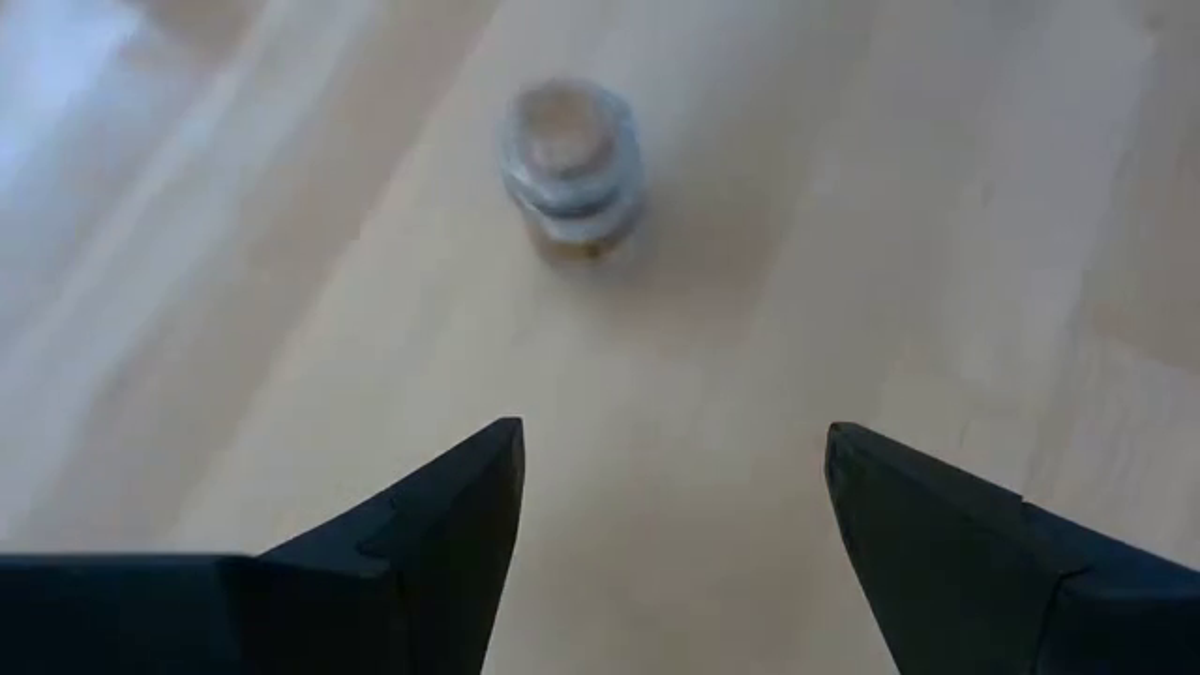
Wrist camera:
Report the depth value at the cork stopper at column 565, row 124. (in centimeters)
15.7 centimeters
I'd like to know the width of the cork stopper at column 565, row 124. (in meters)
0.025 meters
